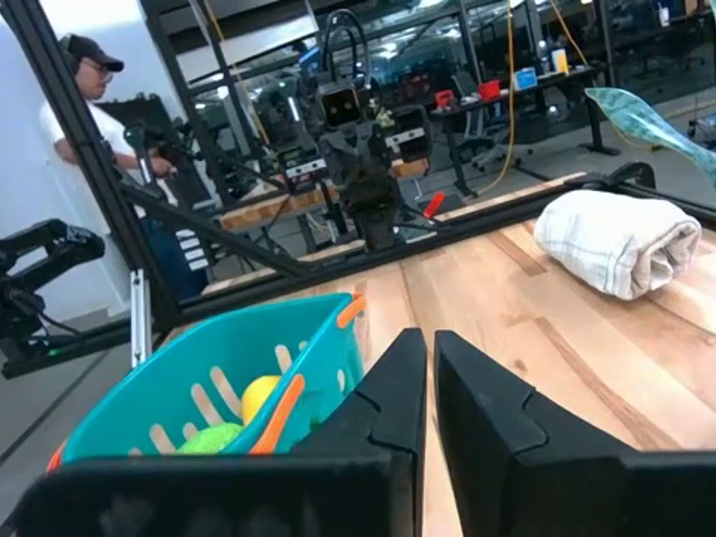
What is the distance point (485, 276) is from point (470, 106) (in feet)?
13.314

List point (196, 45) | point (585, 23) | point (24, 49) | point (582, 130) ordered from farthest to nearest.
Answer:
1. point (582, 130)
2. point (585, 23)
3. point (196, 45)
4. point (24, 49)

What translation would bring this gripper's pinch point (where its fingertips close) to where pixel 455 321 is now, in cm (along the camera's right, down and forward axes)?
(8.8, 3.9, 41.6)

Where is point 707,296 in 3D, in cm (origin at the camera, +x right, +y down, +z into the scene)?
(31.7, 2.5, 41.5)

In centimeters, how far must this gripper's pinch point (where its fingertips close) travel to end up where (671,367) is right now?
32.9

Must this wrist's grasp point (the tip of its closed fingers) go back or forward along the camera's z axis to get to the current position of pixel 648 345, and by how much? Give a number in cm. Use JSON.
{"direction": "forward", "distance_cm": 27.2}

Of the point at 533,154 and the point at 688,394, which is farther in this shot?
the point at 533,154

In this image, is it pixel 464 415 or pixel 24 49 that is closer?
pixel 464 415

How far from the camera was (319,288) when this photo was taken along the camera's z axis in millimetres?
762

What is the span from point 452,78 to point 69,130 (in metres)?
4.356

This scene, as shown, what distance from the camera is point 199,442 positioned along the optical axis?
0.365 m

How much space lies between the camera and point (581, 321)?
1.456 ft

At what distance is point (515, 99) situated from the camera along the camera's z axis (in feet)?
14.430

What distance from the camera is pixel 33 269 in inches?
31.74

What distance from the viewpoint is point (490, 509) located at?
7.0 cm

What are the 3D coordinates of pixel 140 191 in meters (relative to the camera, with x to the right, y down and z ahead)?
(-0.318, -0.113, 0.740)

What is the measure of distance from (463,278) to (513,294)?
9.6cm

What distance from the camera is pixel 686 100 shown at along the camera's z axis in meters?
4.424

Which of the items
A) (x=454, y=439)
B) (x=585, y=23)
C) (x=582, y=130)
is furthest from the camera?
(x=582, y=130)

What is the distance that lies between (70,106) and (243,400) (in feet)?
1.663

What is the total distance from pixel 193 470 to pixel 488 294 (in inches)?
21.68

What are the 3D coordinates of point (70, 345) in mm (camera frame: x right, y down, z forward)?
(-471, 127, 834)

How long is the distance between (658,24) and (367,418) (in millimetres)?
5522

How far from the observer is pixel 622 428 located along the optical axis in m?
0.312

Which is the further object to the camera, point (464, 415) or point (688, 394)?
point (688, 394)

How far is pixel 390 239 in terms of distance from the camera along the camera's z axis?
775 millimetres

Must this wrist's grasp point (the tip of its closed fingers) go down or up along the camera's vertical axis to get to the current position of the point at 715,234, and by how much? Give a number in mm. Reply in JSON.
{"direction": "up", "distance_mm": 56}
